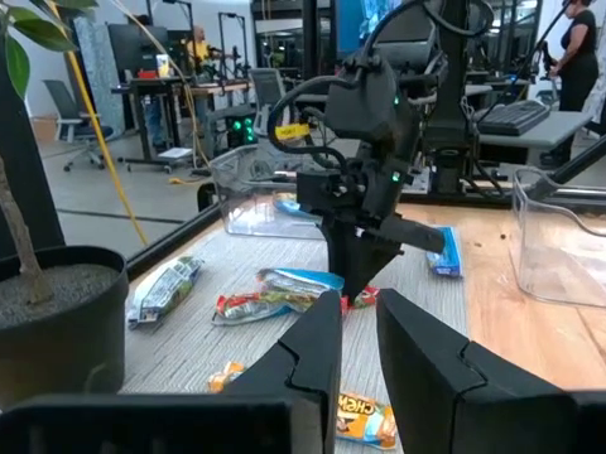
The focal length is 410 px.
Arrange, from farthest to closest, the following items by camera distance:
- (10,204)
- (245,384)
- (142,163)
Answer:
(142,163) > (10,204) > (245,384)

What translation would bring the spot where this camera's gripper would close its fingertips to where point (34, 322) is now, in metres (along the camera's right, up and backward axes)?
(-0.175, -0.037, -0.139)

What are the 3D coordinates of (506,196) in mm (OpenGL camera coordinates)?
(347, 53, -681)

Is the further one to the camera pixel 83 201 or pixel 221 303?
pixel 83 201

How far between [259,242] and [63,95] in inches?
179.11

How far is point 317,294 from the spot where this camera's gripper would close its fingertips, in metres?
0.29

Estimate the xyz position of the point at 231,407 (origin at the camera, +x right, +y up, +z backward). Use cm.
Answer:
(-0.6, -1.6, -3.6)

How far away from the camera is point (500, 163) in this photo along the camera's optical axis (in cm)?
95.8

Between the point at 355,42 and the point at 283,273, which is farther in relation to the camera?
the point at 355,42

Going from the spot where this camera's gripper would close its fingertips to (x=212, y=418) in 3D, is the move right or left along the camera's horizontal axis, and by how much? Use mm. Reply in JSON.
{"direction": "left", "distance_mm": 22}

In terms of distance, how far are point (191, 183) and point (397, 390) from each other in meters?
3.81

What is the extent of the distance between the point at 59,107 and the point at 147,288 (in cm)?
468.6

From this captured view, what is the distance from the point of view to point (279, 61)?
460.0 centimetres

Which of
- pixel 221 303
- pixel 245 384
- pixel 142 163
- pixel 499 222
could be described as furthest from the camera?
pixel 142 163

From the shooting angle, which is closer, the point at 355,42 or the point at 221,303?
the point at 221,303

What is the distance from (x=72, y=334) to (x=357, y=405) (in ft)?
0.64

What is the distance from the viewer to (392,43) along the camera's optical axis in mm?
407

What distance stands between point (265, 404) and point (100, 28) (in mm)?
4895

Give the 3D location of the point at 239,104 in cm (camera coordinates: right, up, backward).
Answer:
(-71.3, 138.8, -465.2)

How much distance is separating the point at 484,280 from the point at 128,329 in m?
0.39

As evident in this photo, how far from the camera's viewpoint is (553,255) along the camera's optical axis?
0.40m

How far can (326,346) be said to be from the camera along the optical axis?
0.07m

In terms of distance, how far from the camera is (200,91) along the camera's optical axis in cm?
381.2

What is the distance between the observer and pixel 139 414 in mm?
36

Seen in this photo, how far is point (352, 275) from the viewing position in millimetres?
406

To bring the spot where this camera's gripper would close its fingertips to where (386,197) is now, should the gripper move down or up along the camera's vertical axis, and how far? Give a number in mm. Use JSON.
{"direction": "up", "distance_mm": 47}

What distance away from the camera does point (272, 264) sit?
519 millimetres
